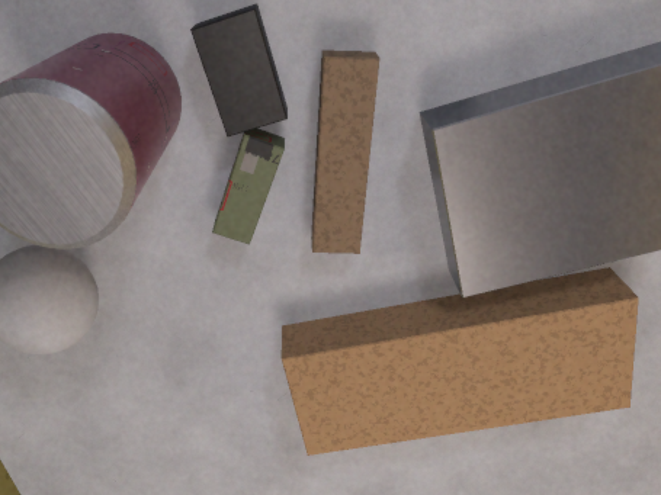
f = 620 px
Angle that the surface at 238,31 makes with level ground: 0 degrees
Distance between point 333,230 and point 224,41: 0.11m
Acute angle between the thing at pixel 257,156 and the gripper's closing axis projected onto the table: 70 degrees
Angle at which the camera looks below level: 64 degrees
